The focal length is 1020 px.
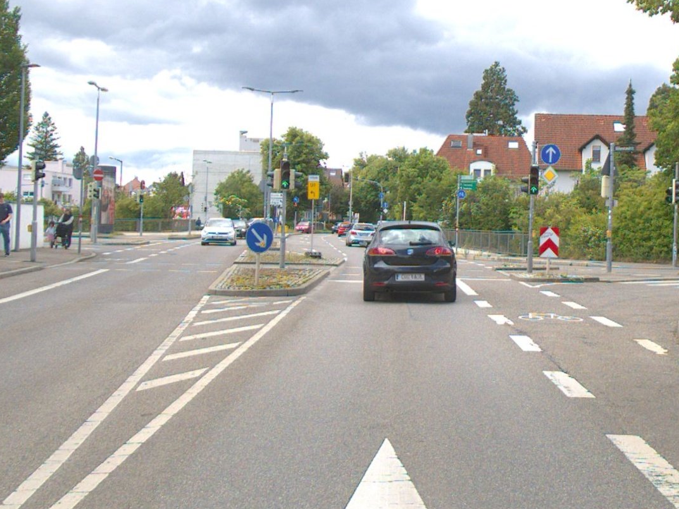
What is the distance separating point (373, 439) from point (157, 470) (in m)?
1.56

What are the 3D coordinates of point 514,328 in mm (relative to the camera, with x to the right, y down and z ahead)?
(2426, 981, 14045)

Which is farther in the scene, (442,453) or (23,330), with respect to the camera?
(23,330)

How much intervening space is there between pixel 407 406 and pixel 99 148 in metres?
51.8

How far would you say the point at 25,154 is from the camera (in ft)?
118

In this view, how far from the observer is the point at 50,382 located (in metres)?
9.59

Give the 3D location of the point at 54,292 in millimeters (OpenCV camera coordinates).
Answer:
(-5641, 711, 20942)

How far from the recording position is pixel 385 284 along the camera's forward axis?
17.8 meters

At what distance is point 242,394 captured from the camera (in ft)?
28.2

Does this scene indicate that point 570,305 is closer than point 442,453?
No

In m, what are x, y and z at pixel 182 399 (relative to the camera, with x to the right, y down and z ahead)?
(-1.28, 1.14, 8.58)

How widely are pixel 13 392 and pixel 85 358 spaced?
2.00m

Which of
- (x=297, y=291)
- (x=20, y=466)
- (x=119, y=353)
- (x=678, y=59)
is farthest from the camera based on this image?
(x=678, y=59)

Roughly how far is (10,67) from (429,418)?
36.9 m

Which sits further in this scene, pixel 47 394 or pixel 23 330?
pixel 23 330

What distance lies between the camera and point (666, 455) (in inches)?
258

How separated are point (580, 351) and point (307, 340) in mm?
3277

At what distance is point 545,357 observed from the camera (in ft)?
36.1

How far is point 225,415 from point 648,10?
626 centimetres

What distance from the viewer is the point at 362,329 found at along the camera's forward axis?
553 inches

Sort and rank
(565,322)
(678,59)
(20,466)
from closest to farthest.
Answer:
(20,466) → (565,322) → (678,59)

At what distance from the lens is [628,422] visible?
298 inches

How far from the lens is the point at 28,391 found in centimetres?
908
